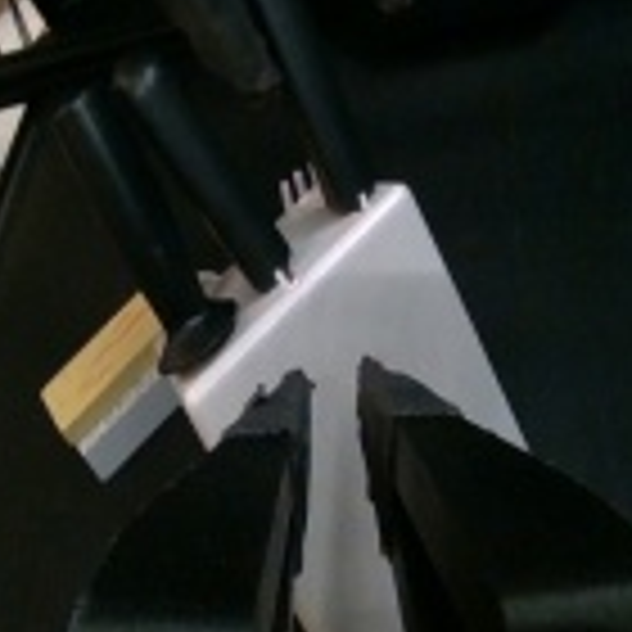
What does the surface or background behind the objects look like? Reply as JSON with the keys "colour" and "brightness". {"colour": "black", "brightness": "dark"}
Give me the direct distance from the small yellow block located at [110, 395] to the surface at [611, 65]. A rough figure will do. 28 cm.
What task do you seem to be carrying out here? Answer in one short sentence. I seem to be reaching my gripper towards a white object, perhaps to grasp it.
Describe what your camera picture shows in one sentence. Two dark gripper fingers point towards a pale, flat-faced object with black rod-like parts along its upper edge, with a yellow and grey block-like item to the left against a dark background.
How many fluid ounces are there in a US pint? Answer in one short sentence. There are 16 US fluid ounces in a US pint.
